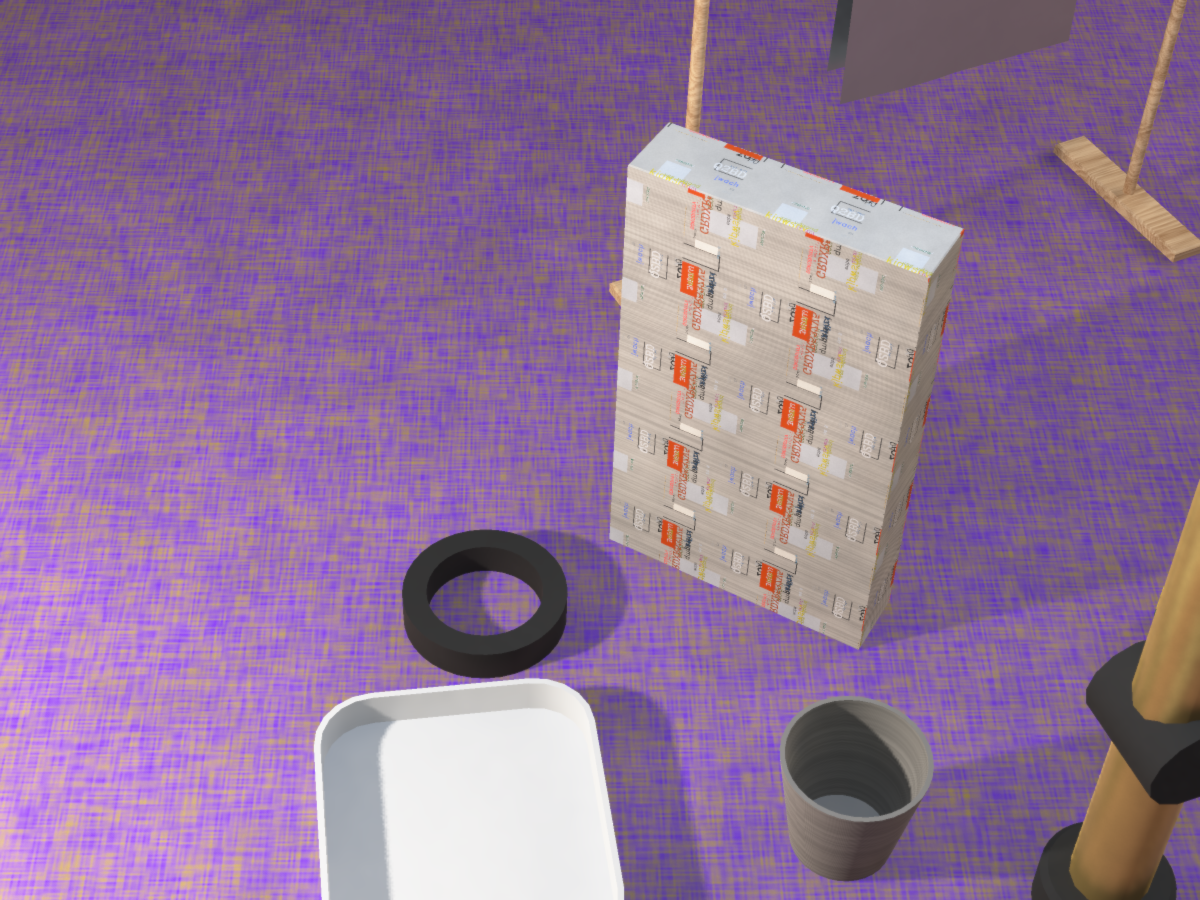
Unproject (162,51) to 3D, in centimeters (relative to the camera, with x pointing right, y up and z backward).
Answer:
(-38.5, 35.1, -177.2)

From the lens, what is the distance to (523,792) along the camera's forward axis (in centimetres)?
122.6

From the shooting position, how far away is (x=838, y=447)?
47.57 inches

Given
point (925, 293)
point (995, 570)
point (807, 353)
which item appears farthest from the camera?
point (995, 570)

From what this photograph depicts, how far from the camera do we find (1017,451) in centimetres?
145.1

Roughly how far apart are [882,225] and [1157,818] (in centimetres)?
35.5

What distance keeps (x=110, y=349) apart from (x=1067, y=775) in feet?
2.47

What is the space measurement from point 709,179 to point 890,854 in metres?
0.42

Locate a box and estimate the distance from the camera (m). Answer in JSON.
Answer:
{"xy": [773, 377], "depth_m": 1.200}

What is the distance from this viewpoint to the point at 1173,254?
1600 millimetres

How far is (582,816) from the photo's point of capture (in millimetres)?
1215

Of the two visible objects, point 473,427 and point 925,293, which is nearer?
point 925,293

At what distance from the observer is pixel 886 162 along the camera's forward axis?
1.69 metres

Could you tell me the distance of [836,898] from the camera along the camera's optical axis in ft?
3.88

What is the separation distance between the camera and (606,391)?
1.48 metres

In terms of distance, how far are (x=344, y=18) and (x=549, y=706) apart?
0.80m

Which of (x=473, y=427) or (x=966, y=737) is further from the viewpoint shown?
(x=473, y=427)

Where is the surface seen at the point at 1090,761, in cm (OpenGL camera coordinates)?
(30.7, -19.5, -125.9)
